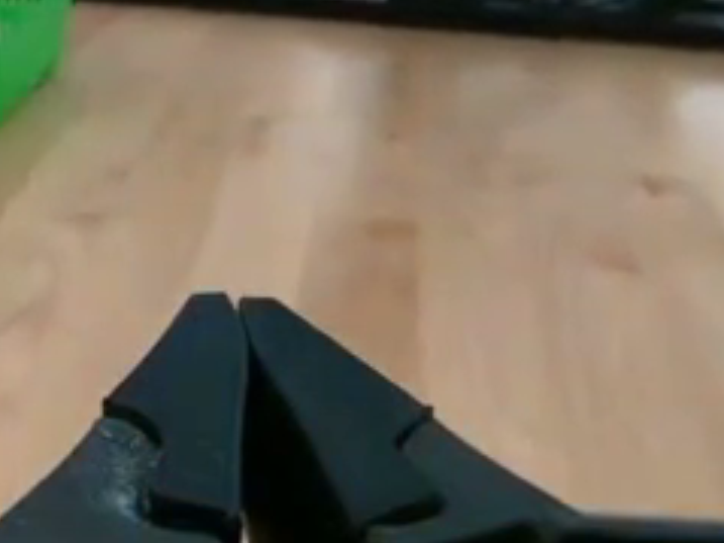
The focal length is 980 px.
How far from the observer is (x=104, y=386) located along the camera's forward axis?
1.123ft

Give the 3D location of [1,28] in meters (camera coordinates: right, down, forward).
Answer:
(-0.224, -0.151, 0.578)

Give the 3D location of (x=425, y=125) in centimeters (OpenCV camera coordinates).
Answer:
(3.3, -8.1, 56.4)

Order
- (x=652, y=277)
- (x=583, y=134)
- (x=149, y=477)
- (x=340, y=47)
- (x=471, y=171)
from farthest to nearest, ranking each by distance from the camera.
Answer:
1. (x=340, y=47)
2. (x=583, y=134)
3. (x=471, y=171)
4. (x=652, y=277)
5. (x=149, y=477)

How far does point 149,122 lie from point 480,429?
0.269 metres

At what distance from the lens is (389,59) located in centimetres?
64.9

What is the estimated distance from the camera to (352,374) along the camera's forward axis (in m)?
0.085

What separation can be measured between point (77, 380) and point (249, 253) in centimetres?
11.2

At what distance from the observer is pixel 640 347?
0.409 m

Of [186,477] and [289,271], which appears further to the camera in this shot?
[289,271]

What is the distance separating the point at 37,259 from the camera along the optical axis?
403mm

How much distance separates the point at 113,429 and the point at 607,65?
0.641 metres

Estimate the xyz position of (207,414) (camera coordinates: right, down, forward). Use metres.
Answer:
(-0.012, 0.011, 0.076)

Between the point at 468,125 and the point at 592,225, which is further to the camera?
the point at 468,125

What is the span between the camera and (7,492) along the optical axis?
11.57 inches

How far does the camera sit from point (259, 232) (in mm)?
446

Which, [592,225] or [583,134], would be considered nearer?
[592,225]

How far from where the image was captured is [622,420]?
36.9 cm

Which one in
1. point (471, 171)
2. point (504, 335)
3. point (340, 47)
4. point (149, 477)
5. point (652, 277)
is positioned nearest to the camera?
point (149, 477)

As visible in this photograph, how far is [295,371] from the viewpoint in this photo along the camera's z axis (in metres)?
0.085

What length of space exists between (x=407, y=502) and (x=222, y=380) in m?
0.022

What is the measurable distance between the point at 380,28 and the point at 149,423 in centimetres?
65.4

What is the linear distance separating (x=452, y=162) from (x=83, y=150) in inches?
7.54
